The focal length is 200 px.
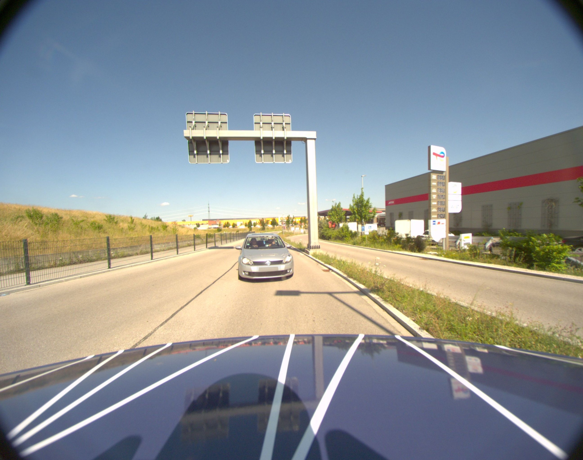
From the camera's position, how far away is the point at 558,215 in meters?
17.4

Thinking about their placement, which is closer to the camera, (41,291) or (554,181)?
(41,291)

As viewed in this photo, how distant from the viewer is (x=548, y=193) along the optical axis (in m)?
17.9

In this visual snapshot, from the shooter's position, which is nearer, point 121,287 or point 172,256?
point 121,287

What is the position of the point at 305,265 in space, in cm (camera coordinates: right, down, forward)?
(60, 158, 965)

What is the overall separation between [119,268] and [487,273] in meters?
15.6

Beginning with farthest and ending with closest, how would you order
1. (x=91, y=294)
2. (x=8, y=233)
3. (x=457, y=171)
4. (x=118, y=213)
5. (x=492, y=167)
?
(x=118, y=213)
(x=457, y=171)
(x=492, y=167)
(x=8, y=233)
(x=91, y=294)

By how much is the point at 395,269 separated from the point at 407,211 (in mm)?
30736

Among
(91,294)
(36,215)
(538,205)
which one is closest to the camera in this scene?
(91,294)

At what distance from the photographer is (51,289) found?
6.27 meters

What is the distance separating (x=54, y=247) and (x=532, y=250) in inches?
1029

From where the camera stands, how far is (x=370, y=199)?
19897mm

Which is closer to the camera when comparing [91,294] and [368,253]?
[91,294]

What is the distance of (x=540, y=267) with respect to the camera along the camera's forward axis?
7.61 metres

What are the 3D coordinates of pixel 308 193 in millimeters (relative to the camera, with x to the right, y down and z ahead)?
(985, -2333, 12390)

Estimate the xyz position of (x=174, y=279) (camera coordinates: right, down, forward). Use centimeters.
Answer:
(-421, 169, 730)

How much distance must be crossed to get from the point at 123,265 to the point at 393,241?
1737 centimetres

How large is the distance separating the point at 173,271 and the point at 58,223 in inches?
741

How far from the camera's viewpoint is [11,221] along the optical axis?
15180 mm

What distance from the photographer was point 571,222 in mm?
16671

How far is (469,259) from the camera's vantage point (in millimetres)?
10033

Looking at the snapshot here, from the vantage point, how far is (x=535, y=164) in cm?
1866

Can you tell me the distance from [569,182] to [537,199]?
218cm
